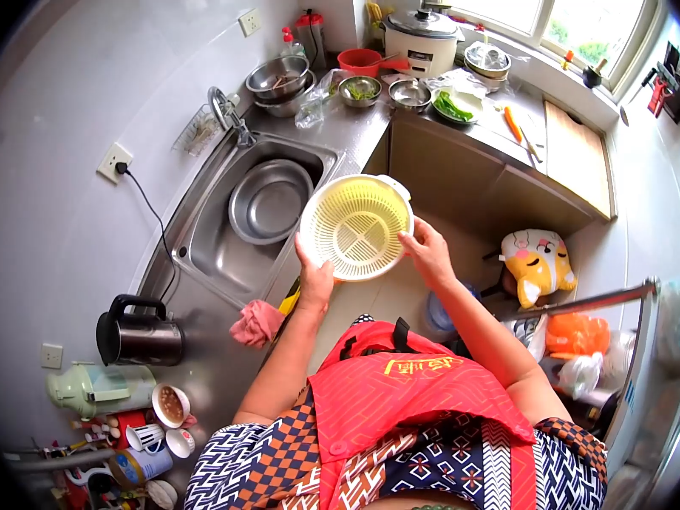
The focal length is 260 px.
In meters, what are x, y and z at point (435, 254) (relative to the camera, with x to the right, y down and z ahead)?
(0.151, -0.001, 0.397)

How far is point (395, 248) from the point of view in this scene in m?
0.527

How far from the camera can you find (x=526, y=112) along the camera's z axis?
0.769m

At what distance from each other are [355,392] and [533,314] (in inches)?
31.59

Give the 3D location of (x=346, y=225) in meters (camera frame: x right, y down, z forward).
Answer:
(0.014, -0.064, 0.559)

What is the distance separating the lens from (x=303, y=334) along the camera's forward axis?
1.312 feet

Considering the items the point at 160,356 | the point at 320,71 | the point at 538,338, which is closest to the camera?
the point at 538,338

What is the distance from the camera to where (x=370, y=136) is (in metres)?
0.794

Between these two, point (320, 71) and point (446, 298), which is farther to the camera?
point (320, 71)

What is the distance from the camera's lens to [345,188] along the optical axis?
1.771 feet

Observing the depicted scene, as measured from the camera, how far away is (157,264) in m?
0.749

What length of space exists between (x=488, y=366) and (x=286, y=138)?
2.880 feet

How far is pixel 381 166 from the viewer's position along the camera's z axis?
1.194 metres

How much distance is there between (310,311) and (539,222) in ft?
4.061

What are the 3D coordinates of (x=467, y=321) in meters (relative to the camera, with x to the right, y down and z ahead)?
(0.194, 0.102, 0.358)

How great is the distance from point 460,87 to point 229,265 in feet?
3.589

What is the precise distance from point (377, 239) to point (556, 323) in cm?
54.4

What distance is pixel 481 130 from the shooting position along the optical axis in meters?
0.759

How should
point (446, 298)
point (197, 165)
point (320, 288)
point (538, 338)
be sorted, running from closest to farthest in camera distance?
point (446, 298) → point (320, 288) → point (538, 338) → point (197, 165)

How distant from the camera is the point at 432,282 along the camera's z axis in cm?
38.9

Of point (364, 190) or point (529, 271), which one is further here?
point (529, 271)

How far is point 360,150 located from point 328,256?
0.417 metres

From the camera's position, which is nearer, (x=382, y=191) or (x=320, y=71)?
(x=382, y=191)
